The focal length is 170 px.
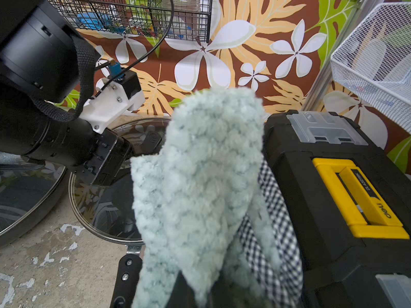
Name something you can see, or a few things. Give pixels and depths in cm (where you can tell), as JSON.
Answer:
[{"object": "pale teal-green nubby cloth", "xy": [201, 186]}, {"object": "black handle", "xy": [125, 285], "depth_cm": 6.8}, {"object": "yellow handle", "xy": [353, 207], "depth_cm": 24.4}]

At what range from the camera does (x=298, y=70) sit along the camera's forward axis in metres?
0.553

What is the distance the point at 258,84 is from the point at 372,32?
304 millimetres

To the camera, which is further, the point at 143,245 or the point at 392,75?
the point at 392,75

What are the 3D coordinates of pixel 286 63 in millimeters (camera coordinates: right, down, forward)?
(248, -257, 541)

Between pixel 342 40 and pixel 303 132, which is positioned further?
pixel 342 40

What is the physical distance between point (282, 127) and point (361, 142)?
139mm

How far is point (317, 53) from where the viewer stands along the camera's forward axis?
20.47 inches

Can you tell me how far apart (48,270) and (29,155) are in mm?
275

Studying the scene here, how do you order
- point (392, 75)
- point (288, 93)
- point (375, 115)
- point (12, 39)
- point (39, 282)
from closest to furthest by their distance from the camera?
point (12, 39)
point (39, 282)
point (392, 75)
point (375, 115)
point (288, 93)

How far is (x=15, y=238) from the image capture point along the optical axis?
0.294 m

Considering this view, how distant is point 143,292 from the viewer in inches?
3.31

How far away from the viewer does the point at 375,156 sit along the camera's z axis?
0.315 m

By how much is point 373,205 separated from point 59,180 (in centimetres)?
52.3

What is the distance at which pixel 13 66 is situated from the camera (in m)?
0.118

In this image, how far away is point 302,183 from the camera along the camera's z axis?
0.276 meters

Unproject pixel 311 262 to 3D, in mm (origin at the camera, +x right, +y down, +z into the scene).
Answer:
(142, 136, 240)

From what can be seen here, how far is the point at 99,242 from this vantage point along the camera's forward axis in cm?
34.5
